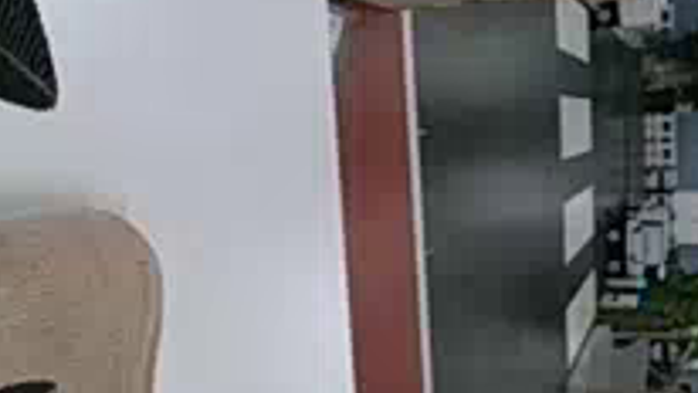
shallower of point [364, 191] and point [255, 188]: point [255, 188]
shallower of point [333, 28] and point [537, 11]: point [333, 28]
shallower of point [604, 218] and point [489, 113]: point [489, 113]
distance from camera to point [232, 120] (feet): 1.4
line length point [489, 113] to point [604, 218] (feet): 17.2
point [333, 28]–point [232, 120] distance (feet): 5.7
